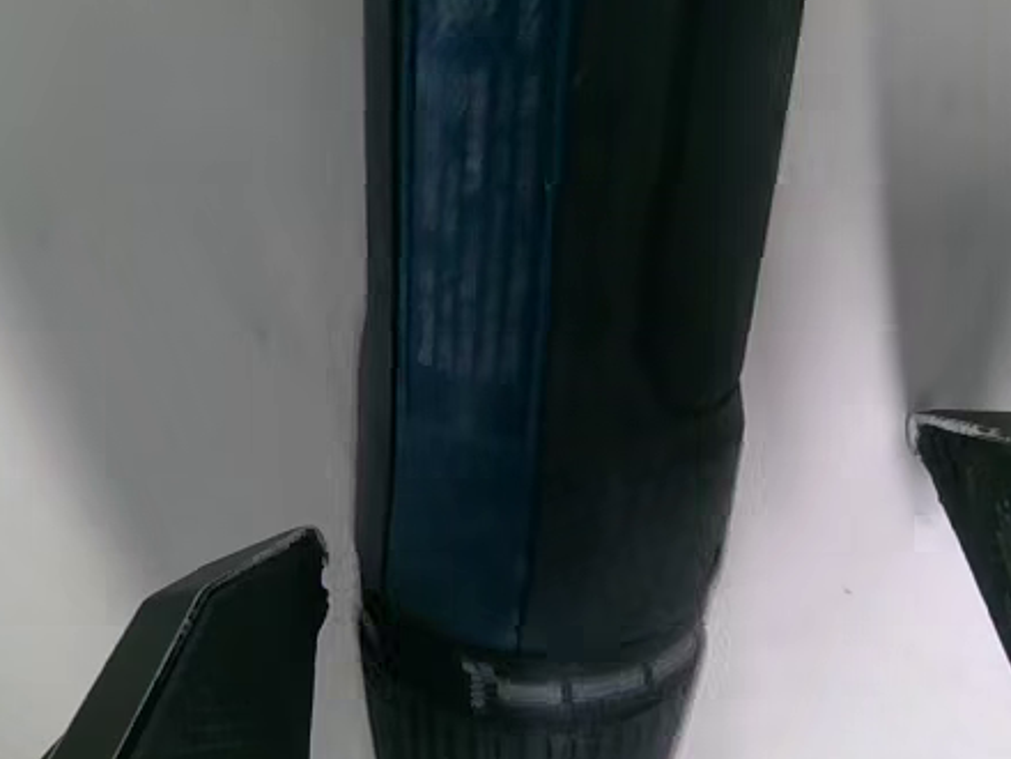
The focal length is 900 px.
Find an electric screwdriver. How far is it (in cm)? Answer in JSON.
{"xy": [584, 49], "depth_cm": 6.5}
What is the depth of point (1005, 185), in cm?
9.4
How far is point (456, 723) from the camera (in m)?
0.086
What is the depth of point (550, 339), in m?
0.076
